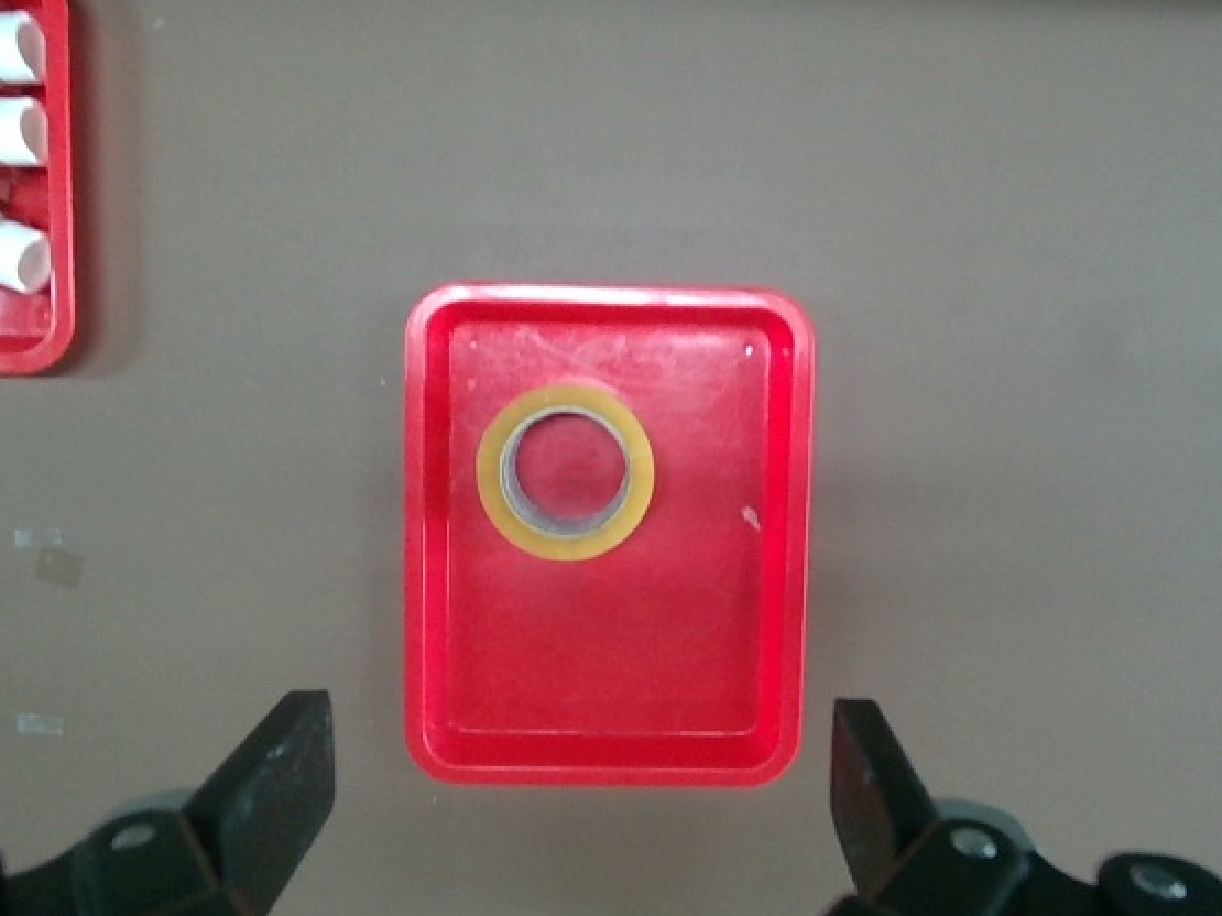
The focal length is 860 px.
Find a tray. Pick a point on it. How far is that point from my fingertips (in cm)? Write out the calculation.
Where the fingertips would meet: at (590, 718), depth ~ 16.4 cm
Tray: at (597, 751), depth ~ 58.4 cm
Forward = object depth - fingertip depth = 58.4 - 16.4 = 42.0 cm
Right of the fingertips ~ -2.3 cm
Down from the fingertips ~ 17.6 cm
Distance = sqrt(forward**2 + right**2 + down**2) = sqrt(42.0**2 + (-2.3)**2 + 17.6**2) = 45.6 cm
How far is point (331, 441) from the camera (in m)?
0.583
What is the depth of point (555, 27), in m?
0.570
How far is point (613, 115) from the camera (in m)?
0.574
